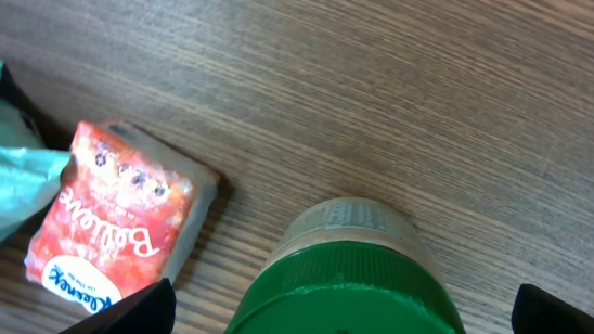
| side shift to align with the red packet (cm; use signs: + is right) | -8.8 |
| the red packet offset from fingertips along pointing direction (cm) | 3.8 |
| fingertip distance (the green-lidded jar) (cm) | 2.3 |
